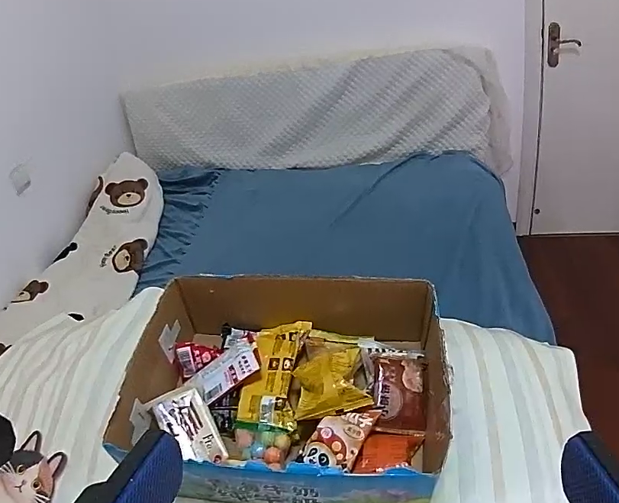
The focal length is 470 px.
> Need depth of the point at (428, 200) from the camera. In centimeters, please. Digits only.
155.9
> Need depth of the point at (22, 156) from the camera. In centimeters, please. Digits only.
128.9
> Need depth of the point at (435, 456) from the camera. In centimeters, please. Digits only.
42.4
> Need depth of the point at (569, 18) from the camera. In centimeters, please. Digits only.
147.7
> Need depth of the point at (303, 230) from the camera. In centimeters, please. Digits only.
151.7
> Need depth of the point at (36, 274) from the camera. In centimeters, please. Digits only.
133.7
